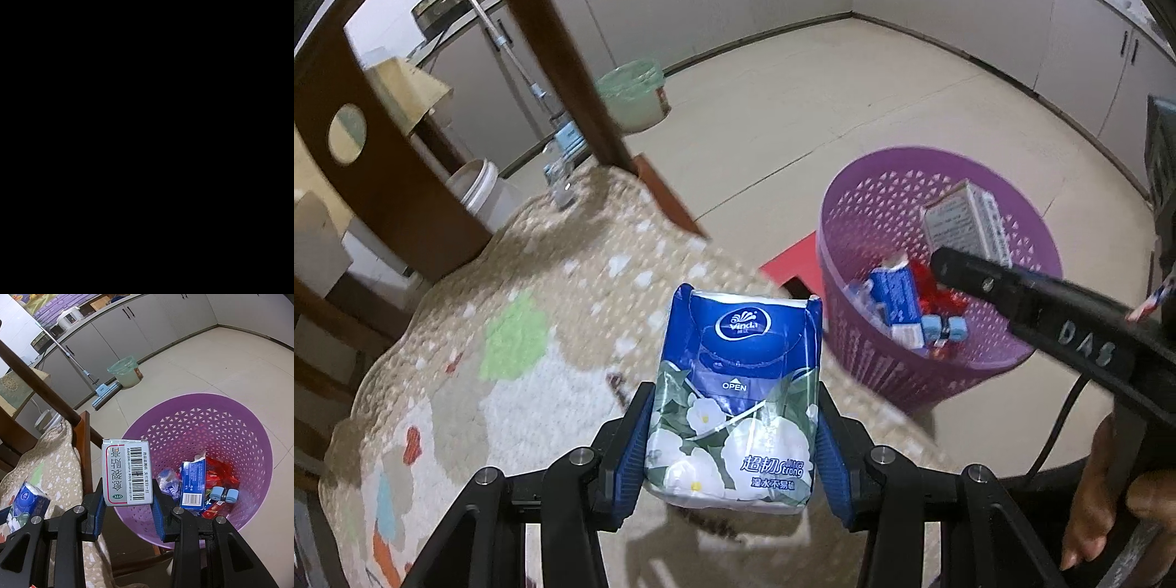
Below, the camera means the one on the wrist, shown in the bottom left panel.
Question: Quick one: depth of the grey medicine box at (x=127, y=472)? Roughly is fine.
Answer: 4 inches.

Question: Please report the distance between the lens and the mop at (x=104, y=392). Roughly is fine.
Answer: 49 inches.

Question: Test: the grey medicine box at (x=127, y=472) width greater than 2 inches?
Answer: No.

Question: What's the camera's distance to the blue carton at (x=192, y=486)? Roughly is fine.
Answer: 10 inches.

